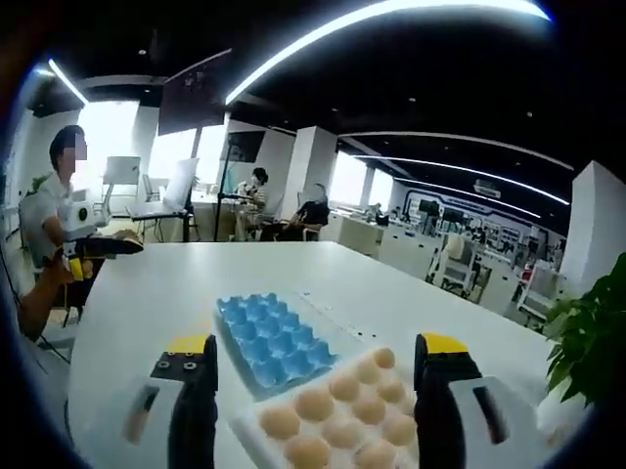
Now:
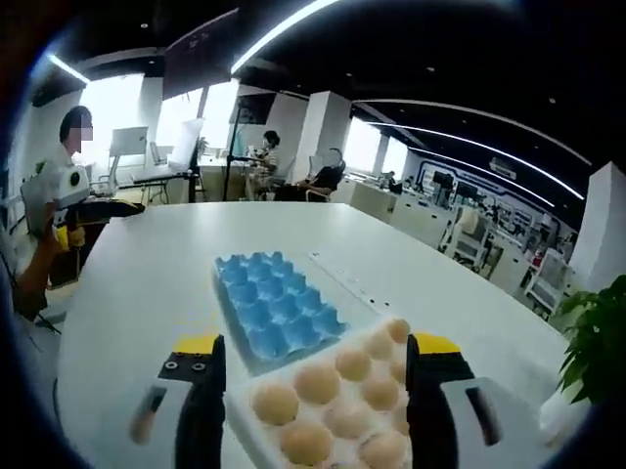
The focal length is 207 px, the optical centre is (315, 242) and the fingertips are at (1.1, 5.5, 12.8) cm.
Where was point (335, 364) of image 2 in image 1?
[329, 389]
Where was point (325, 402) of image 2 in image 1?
[322, 419]
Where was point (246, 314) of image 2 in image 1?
[249, 349]
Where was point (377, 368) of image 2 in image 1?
[365, 391]
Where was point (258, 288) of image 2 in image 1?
[257, 327]
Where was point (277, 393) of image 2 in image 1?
[280, 414]
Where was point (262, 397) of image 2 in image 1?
[267, 417]
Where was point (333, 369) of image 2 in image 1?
[327, 393]
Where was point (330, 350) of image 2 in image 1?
[323, 377]
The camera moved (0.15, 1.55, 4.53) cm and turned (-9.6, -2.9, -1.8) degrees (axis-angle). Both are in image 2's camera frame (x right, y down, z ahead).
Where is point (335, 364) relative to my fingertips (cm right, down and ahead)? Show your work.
Match in image 1: (329, 389)
Lens distortion: too large to triangulate
Estimated depth ≈ 20.7 cm
Right of the camera ≈ 2.3 cm
Down from the camera ≈ 14.1 cm
Offset = (right, down, depth) - fingertips = (2.3, 14.1, 20.7) - (1.1, 5.5, 12.8) = (1.2, 8.6, 7.9) cm
Between the fingers? no
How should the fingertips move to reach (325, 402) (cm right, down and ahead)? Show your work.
Match in image 1: (322, 419)
Lens distortion: too large to triangulate
Estimated depth ≈ 15.9 cm
Right of the camera ≈ 0.9 cm
Down from the camera ≈ 15.8 cm
Offset = (right, down, depth) - fingertips = (0.9, 15.8, 15.9) - (1.1, 5.5, 12.8) = (-0.2, 10.3, 3.1) cm
Between the fingers? no
